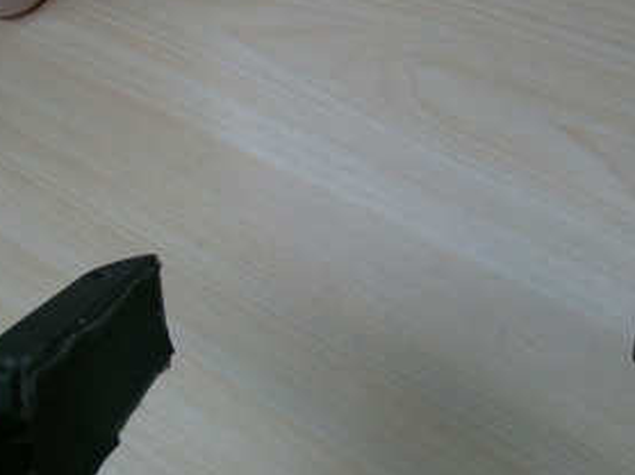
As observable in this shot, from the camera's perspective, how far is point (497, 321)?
16.8 cm

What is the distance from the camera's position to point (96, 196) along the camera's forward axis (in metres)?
0.216

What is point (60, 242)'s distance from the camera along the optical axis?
0.210 metres

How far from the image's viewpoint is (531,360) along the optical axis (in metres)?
0.161

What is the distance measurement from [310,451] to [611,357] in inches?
4.12

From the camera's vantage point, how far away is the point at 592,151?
0.186 m

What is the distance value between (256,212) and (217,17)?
4.31 inches

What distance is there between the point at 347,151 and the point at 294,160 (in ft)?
0.072

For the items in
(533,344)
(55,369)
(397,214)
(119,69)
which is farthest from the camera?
(119,69)

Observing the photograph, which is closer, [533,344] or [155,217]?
[533,344]

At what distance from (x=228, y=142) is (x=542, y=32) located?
0.480 ft

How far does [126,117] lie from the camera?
22.9 centimetres

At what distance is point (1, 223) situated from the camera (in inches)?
8.58

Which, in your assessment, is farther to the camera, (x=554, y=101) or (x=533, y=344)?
(x=554, y=101)

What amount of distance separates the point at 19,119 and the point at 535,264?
235mm

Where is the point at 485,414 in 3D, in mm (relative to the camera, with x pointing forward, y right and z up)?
(157, 55, -58)

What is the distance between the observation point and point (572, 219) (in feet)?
0.582

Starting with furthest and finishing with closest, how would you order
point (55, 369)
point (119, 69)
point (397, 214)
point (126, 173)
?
point (119, 69) > point (126, 173) > point (397, 214) > point (55, 369)

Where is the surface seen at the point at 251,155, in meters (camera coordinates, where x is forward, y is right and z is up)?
(0.211, -0.027, 0.034)

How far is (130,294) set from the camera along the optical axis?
81 millimetres

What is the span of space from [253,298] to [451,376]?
76mm

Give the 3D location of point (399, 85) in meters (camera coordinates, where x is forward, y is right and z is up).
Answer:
(0.213, 0.036, 0.066)

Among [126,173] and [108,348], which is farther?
[126,173]
